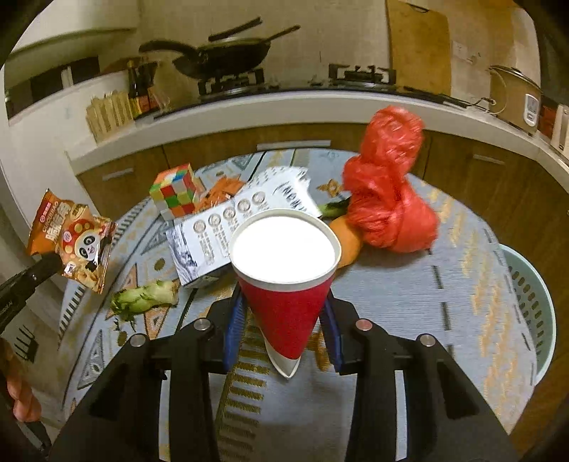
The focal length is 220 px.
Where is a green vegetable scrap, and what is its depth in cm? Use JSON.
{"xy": [129, 302], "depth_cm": 17.0}
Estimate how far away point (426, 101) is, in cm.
33.9
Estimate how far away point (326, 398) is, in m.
0.115
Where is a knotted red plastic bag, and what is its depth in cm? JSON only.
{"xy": [394, 219], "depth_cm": 16.2}
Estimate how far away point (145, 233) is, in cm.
27.7
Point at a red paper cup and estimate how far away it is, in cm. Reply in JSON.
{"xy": [285, 305], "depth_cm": 8.7}
